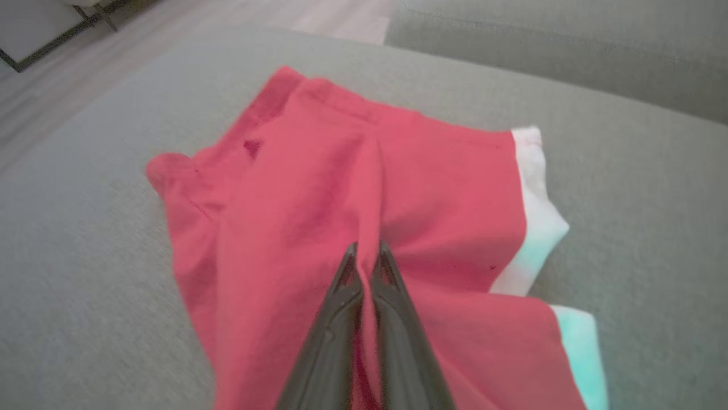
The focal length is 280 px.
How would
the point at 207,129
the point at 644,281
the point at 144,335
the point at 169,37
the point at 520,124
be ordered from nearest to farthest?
the point at 644,281 → the point at 144,335 → the point at 520,124 → the point at 207,129 → the point at 169,37

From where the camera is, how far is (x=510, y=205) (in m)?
0.143

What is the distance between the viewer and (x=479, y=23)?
0.343 meters

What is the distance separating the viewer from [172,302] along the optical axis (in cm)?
16.0

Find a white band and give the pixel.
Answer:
[535, 188]

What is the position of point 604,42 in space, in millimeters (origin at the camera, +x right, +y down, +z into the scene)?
(256, -198, 285)

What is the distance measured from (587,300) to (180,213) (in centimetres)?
22.6

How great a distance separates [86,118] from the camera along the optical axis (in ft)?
1.046

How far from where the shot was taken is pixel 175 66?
1.139 feet

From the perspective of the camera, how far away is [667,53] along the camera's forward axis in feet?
0.858

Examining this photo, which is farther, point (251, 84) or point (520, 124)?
point (251, 84)

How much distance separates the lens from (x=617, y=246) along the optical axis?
128 mm

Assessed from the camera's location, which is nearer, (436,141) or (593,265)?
(593,265)

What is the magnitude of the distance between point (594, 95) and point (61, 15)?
270.7 centimetres

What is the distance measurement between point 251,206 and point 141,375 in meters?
0.106

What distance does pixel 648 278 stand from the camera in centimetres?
11.8

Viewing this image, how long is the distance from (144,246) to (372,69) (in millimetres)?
233

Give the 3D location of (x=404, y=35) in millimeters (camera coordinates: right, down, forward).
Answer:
(58, -283, 406)
